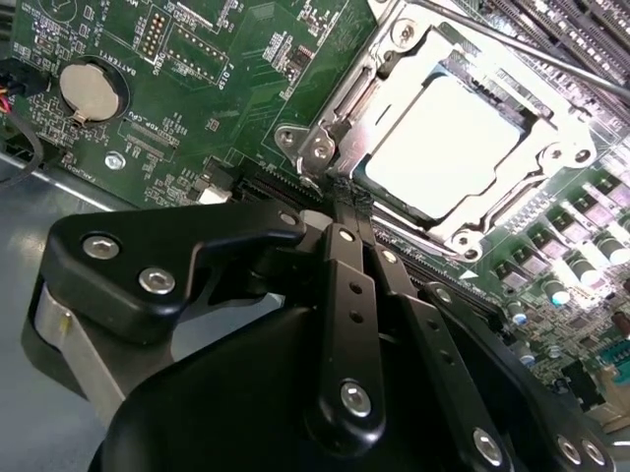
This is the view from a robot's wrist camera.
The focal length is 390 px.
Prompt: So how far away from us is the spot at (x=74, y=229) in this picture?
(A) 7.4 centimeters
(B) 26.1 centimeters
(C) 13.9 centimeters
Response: A

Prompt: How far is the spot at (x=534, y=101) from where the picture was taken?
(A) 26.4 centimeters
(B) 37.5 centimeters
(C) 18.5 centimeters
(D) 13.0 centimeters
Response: D

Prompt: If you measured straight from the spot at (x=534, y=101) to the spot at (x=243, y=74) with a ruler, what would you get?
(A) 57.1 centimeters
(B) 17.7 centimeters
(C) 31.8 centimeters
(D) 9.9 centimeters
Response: D

